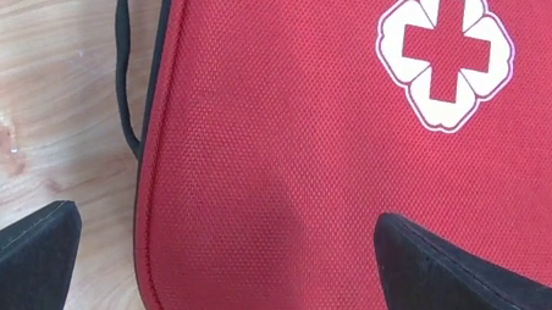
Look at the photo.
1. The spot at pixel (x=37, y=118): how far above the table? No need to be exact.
approx. 0 mm
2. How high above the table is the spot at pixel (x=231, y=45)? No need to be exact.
approx. 100 mm
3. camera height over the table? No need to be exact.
approx. 277 mm
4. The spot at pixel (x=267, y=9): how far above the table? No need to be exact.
approx. 99 mm
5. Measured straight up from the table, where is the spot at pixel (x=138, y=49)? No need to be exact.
approx. 0 mm
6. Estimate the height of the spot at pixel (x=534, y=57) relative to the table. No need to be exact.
approx. 94 mm
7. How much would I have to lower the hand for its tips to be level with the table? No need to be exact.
approx. 130 mm
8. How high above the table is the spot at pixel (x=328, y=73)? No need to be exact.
approx. 96 mm
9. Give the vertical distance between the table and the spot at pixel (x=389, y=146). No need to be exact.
approx. 97 mm
